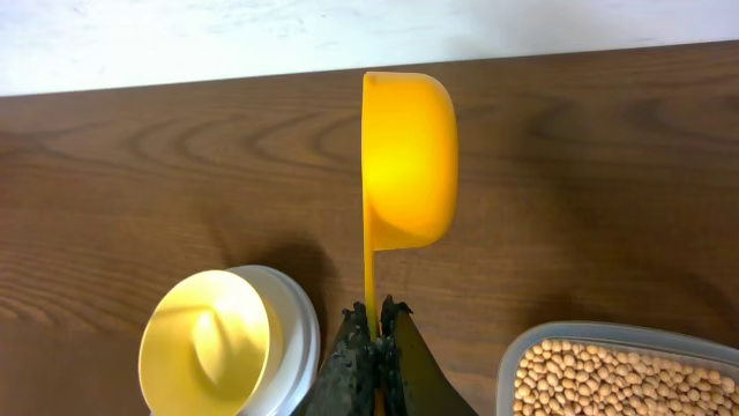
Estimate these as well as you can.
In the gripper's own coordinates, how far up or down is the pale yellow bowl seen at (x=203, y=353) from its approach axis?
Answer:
The gripper's vertical error to the pale yellow bowl seen at (x=203, y=353), expressed in its own frame, is 188 mm down.
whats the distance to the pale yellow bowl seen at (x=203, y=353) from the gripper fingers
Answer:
The Euclidean distance from the gripper fingertips to the pale yellow bowl seen at (x=203, y=353) is 297 mm.
